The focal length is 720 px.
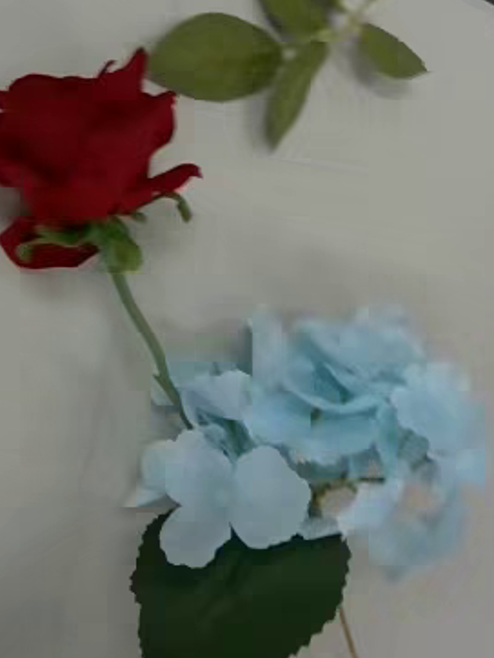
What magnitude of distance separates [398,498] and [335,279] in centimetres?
12.7

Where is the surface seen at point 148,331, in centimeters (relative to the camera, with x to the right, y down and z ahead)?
(-4.7, 0.1, 33.5)

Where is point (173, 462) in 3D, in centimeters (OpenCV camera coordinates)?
(-3.2, 5.7, 31.2)

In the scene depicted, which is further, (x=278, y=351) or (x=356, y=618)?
(x=356, y=618)

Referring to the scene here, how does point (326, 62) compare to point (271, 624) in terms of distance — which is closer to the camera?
point (271, 624)

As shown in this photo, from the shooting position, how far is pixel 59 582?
1.097 feet

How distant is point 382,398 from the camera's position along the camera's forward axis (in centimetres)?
31.0

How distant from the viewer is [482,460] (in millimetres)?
345

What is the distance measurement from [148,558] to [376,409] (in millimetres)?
114

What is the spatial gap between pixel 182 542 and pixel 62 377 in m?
0.091

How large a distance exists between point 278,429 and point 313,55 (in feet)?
0.643

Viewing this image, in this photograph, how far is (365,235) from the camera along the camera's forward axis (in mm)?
407

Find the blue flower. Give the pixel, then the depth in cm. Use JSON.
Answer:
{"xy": [326, 446], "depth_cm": 30.6}

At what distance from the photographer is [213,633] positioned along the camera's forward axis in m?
0.286

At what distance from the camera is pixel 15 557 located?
1.059ft

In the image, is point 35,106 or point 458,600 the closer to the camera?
point 35,106

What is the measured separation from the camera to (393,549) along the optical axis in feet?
1.066

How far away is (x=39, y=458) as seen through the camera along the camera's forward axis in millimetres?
324

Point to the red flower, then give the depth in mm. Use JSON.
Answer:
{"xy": [80, 148], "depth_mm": 252}
